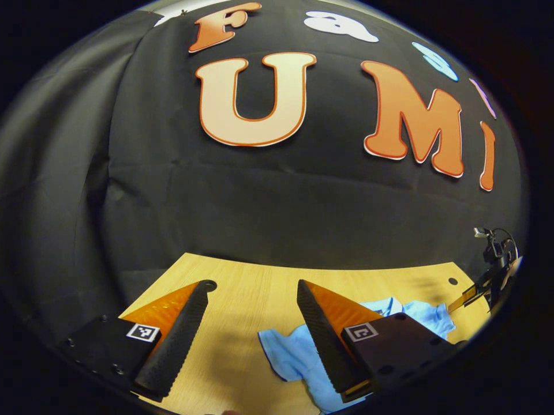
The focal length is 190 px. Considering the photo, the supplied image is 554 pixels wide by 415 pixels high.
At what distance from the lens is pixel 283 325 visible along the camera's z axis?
32.2 centimetres

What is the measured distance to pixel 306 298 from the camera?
126 mm

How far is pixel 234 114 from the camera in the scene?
1.252 ft

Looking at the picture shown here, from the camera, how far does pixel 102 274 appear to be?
35.6 cm

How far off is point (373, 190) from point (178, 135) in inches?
20.97

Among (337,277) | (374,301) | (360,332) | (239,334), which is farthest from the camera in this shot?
(337,277)

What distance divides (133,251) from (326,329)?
2.061 ft

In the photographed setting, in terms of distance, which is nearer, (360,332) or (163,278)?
(360,332)

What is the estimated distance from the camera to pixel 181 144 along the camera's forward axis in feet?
1.385

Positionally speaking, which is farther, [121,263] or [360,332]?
[121,263]

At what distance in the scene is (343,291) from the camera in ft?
1.323

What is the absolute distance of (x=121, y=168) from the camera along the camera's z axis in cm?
39.2

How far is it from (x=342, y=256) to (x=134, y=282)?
2.310 ft

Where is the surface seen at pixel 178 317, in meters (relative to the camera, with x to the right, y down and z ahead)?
(-0.057, 0.077, 0.081)

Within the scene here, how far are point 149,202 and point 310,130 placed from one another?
1.612ft

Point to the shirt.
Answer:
(292, 351)

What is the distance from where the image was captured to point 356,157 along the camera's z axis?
387mm

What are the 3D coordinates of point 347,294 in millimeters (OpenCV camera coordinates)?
(183, 242, 392)
